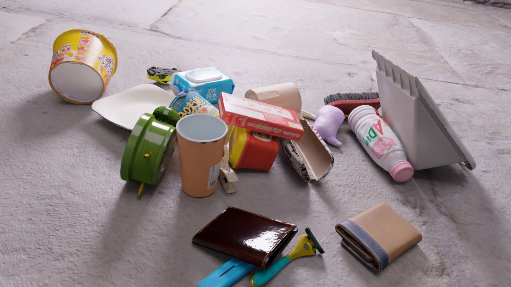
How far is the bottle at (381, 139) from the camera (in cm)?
75.8
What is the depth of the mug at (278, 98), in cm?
80.9
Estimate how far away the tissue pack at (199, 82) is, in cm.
86.5
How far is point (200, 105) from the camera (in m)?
0.662
